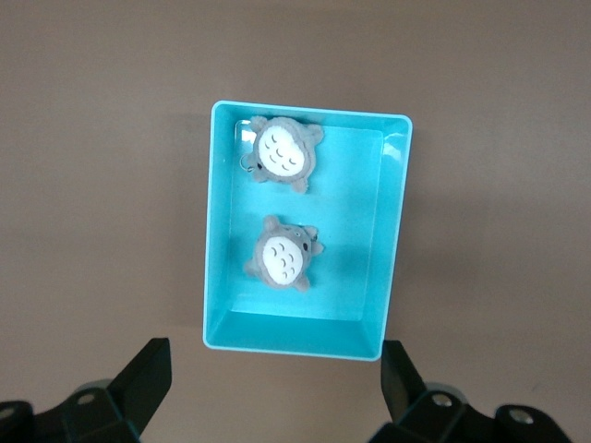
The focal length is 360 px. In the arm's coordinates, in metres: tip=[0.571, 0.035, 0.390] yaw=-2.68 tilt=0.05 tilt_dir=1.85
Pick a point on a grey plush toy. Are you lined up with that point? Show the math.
Grey plush toy: pixel (286, 248)
Where the gripper would land: (293, 237)
Offset right in the image ≈ -0.010 m
Offset up in the image ≈ -0.013 m
Image right, in the arm's axes = (cos(yaw), sin(yaw)) = (cos(-2.68), sin(-2.68)) = (-0.895, -0.445)
Image up, in the arm's axes = (-sin(yaw), cos(yaw)) = (0.445, -0.895)
Move = offset right × image right + offset up × image up = -0.010 × (-0.895, -0.445) + (-0.013) × (0.445, -0.895) = (0.003, 0.016) m
Target = tip + move = (0.571, 0.035) + (0.003, 0.016) = (0.574, 0.051) m
Length of the move = √(0.003² + 0.016²) = 0.016 m
Lined up (within 0.02 m)? 0.016 < 0.02, so yes
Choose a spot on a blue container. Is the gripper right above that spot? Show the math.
Blue container: pixel (352, 200)
Where the gripper would land: (293, 237)
Offset right in the image ≈ 0.088 m
Offset up in the image ≈ 0.045 m
Image right, in the arm's axes = (cos(yaw), sin(yaw)) = (cos(-2.68), sin(-2.68)) = (-0.895, -0.445)
Image up, in the arm's axes = (-sin(yaw), cos(yaw)) = (0.445, -0.895)
Move = offset right × image right + offset up × image up = 0.088 × (-0.895, -0.445) + 0.045 × (0.445, -0.895) = (-0.059, -0.079) m
Target = tip + move = (0.571, 0.035) + (-0.059, -0.079) = (0.512, -0.044) m
Length of the move = √((-0.059)² + (-0.079)²) = 0.099 m
Lined up (within 0.02 m)? 0.099 ≥ 0.02, so no
